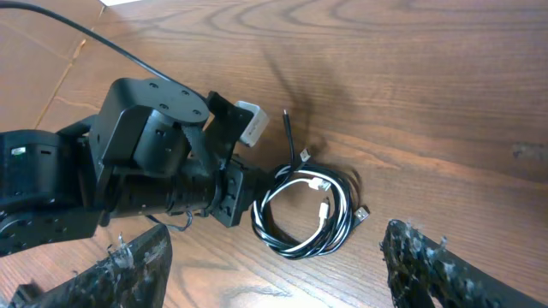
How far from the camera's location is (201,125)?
0.215 meters

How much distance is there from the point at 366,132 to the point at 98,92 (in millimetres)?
675

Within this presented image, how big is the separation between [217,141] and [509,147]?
0.305 m

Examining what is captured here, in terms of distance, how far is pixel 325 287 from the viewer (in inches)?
12.45

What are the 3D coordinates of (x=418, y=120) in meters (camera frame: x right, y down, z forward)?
(0.178, -0.039, 0.335)

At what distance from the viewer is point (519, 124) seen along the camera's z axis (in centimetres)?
28.8

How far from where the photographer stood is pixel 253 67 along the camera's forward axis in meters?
0.493

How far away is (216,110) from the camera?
0.998 ft

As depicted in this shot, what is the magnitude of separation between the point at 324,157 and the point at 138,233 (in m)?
0.345

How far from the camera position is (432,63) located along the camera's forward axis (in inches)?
13.84

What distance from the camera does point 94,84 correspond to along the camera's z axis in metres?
0.736

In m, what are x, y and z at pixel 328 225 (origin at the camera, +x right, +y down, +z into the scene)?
(0.067, 0.086, 0.327)

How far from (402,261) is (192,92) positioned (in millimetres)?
210

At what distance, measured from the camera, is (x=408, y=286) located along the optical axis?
8.3 centimetres

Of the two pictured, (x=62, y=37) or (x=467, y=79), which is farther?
(x=62, y=37)

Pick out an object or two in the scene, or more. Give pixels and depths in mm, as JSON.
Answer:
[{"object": "coil", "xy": [291, 248], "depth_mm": 337}]

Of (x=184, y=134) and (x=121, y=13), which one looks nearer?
(x=184, y=134)

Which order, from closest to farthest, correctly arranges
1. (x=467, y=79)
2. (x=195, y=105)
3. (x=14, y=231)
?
(x=14, y=231), (x=195, y=105), (x=467, y=79)
